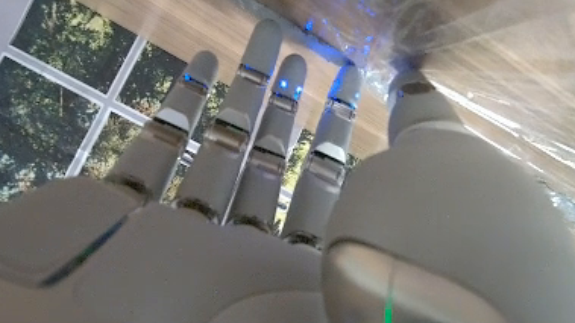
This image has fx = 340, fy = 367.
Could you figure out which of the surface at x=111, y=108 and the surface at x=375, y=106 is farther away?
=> The surface at x=111, y=108 is further.
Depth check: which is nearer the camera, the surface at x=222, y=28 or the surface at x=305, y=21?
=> The surface at x=305, y=21 is closer to the camera.
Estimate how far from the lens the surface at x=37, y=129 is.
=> 38.0 centimetres.
